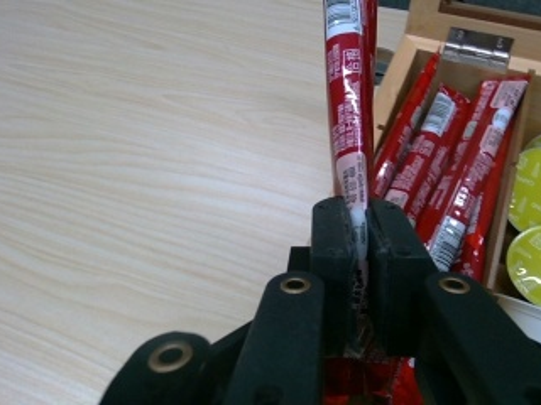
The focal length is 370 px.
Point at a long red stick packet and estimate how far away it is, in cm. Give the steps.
Pixel: (443, 243)
Edges: (461, 164), (488, 175)
Span in pixels = sqrt((488 - 461)^2 + (175 - 164)^2) = 29 px
Real span: about 1.4 cm
Depth = focal length * real span / span in pixels = 370 * 1.4 / 29 = 17.9 cm
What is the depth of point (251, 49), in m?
0.349
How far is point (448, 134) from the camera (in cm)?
20.5
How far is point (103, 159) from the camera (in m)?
0.298
